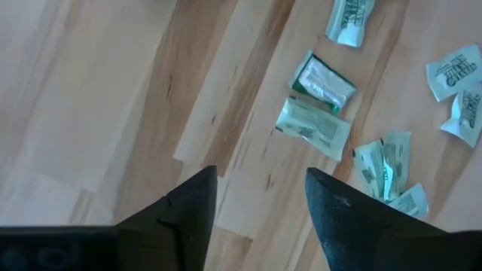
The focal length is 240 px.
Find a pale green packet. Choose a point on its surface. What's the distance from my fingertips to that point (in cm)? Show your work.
Where the fingertips would meet: pixel (265, 180), depth ≈ 11.0 cm
Pale green packet: pixel (355, 14), depth ≈ 21.4 cm
Forward = object depth − fingertip depth = 21.4 − 11.0 = 10.4 cm
Right of the fingertips ≈ 9.0 cm
Down from the fingertips ≈ -12.8 cm
Straight-line distance = √(forward² + right² + down²) = √(10.4² + 9.0² + (-12.8)²) = 18.8 cm
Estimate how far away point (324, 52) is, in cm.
21.2
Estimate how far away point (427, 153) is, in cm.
22.6
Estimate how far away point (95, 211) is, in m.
0.19
